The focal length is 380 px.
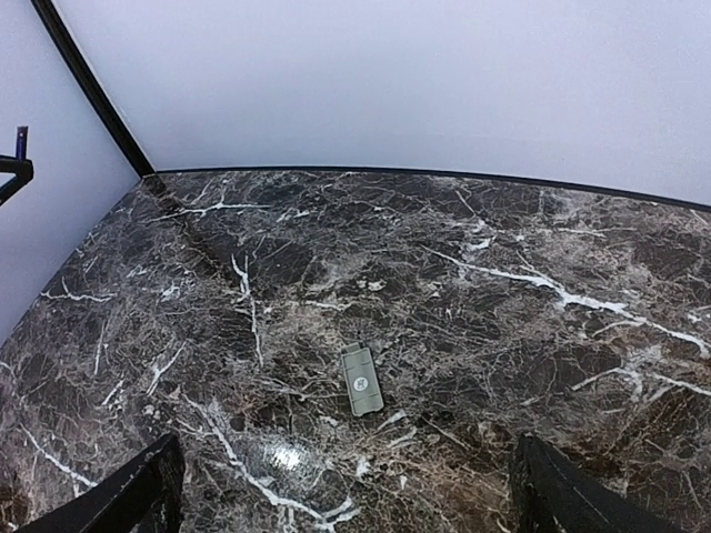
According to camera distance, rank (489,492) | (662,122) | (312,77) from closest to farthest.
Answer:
(489,492), (662,122), (312,77)

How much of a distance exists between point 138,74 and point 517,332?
0.716 m

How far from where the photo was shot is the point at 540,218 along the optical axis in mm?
342

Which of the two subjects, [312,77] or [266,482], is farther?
[312,77]

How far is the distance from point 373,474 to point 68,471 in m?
0.336

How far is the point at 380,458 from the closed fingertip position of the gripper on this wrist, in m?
0.172

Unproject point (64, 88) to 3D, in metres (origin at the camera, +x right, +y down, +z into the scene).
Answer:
(-0.594, -0.380, 0.593)

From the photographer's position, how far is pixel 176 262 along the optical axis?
0.480m

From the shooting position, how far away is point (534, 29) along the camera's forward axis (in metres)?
0.279

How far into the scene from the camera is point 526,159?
1.282 feet

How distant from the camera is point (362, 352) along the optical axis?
11.93 inches

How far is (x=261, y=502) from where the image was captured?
0.790 ft

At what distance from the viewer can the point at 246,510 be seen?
239 millimetres

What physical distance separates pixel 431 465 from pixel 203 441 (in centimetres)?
19.0

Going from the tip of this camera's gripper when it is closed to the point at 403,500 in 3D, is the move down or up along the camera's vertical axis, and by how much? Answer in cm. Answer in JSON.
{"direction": "down", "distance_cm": 10.2}

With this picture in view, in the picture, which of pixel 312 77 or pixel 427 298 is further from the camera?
pixel 312 77

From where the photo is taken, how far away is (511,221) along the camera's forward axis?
0.351 meters

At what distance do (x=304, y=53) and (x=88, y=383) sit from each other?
48.2 cm

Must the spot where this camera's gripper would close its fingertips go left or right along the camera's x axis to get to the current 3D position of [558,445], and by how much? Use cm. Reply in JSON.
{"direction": "right", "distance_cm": 14.1}

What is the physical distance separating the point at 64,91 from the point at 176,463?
85.8cm

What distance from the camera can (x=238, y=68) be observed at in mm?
472

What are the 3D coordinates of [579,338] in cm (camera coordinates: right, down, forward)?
(18.0, 5.4, 25.2)

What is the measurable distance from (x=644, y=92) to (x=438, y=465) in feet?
1.248

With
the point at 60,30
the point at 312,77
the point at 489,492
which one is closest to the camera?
the point at 489,492

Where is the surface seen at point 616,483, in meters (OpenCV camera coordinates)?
(0.174, 0.139, 0.174)

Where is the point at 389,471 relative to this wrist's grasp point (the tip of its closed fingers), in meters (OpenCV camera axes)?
(0.030, 0.088, 0.141)

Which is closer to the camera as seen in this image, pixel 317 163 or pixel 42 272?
pixel 317 163
